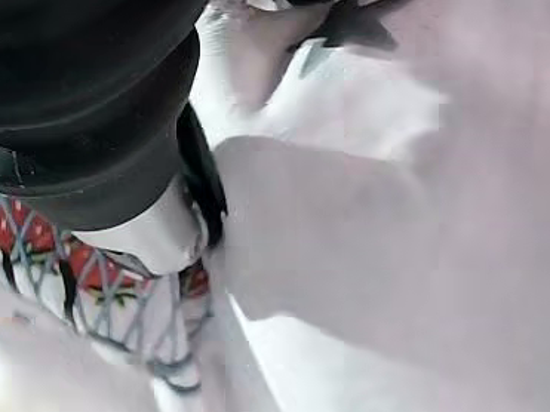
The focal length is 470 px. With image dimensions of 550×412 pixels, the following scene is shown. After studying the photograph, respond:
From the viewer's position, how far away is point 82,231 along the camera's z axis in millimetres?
70

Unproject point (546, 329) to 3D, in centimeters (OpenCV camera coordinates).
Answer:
(5.2, 2.4, 9.6)

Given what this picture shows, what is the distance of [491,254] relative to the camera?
10.2cm

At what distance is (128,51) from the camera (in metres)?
0.048

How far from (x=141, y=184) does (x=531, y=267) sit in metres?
0.081

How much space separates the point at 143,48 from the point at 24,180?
22 millimetres

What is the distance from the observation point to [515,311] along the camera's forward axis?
3.83 inches

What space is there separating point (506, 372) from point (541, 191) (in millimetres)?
40

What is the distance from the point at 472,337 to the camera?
96mm

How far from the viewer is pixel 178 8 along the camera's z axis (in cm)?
5.2

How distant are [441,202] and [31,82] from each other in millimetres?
84

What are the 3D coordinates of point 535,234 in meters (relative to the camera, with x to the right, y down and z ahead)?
(0.054, 0.006, 0.104)

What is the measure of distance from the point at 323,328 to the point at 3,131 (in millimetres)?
72

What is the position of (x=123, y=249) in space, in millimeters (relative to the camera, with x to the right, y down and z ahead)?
(-26, 8, 79)

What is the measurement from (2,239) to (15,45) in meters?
0.068

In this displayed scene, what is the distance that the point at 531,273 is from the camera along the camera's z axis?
0.100m

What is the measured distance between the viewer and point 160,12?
1.98 inches

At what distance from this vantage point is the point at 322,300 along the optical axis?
98 mm
